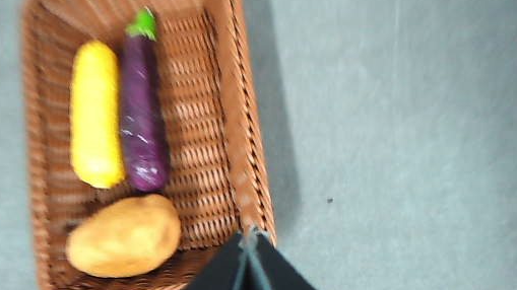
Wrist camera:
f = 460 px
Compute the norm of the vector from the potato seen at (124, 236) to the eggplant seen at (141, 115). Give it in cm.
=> Approximately 10.1 cm
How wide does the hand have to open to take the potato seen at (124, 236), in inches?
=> Approximately 2.3 in
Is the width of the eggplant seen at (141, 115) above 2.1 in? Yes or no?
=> No
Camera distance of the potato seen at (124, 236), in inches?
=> Approximately 13.5 in
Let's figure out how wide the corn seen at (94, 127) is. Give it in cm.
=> Approximately 4.2 cm
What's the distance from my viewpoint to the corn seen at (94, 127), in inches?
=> Approximately 14.9 in
